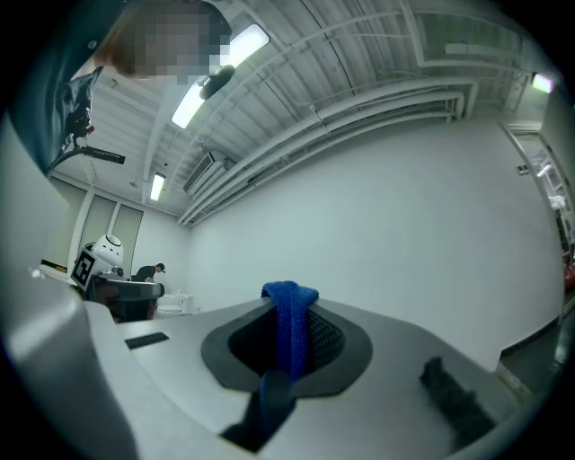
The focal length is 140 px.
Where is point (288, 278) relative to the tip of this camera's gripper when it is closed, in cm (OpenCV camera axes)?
(-1.1, 42.8, 121.1)

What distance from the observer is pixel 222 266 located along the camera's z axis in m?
2.127

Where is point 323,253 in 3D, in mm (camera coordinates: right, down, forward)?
(292, 208, 1165)

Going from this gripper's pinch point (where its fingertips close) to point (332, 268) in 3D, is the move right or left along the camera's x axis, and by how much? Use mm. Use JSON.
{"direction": "right", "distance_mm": 359}

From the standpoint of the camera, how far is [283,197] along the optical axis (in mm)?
1648

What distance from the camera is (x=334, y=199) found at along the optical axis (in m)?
1.230

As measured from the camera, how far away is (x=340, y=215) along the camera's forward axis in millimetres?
1161

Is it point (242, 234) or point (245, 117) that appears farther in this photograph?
point (242, 234)

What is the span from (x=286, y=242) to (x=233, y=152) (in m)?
1.552

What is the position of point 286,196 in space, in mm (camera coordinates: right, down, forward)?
(-55, -413, 1621)

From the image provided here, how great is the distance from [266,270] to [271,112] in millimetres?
1841

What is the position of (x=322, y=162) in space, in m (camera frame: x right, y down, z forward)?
(0.358, -0.776, 1.432)

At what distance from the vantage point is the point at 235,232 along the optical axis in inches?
82.55

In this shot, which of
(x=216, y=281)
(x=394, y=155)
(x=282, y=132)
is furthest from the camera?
(x=216, y=281)

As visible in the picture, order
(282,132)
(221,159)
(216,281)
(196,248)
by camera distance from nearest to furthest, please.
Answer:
(282,132) → (221,159) → (216,281) → (196,248)

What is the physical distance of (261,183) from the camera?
201.1 centimetres

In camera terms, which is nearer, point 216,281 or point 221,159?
point 221,159

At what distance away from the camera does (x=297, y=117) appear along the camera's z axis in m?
1.310

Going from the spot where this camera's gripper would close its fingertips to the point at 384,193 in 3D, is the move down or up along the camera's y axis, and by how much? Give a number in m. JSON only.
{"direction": "up", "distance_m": 0.352}

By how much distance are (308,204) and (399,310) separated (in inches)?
47.69

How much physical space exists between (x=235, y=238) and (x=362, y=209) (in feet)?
5.926

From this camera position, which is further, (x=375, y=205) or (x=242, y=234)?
(x=242, y=234)

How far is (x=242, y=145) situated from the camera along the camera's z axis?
1.671m

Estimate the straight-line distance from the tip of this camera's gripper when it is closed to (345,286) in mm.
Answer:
1051

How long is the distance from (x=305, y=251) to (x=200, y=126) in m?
2.033

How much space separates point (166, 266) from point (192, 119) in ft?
12.248

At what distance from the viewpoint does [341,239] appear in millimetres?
1098
